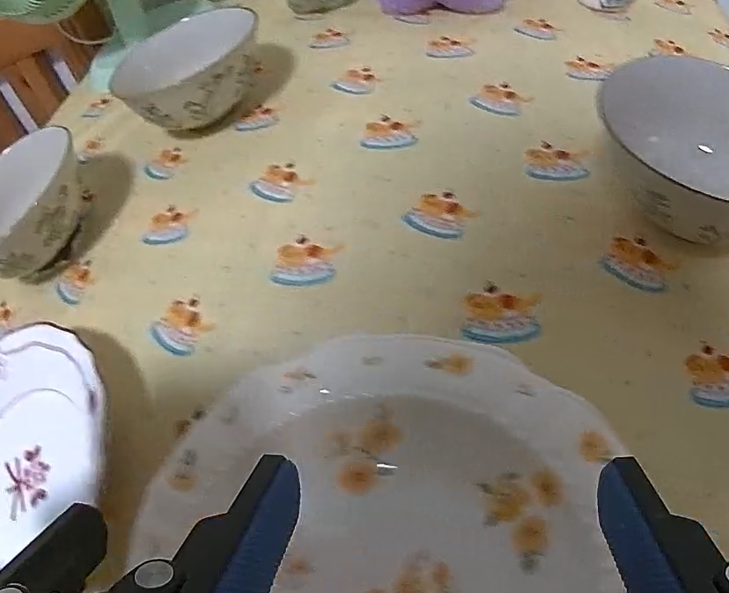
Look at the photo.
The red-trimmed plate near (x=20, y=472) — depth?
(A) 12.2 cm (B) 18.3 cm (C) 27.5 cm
(C) 27.5 cm
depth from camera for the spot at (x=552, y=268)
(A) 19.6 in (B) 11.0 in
(B) 11.0 in
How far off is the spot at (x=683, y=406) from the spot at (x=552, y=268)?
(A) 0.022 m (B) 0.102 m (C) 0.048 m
(B) 0.102 m
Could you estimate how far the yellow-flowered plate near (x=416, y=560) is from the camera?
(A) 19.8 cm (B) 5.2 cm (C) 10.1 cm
(A) 19.8 cm
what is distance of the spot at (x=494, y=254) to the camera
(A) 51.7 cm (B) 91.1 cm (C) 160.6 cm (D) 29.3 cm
(D) 29.3 cm
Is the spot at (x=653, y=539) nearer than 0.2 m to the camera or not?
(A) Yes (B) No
(A) Yes
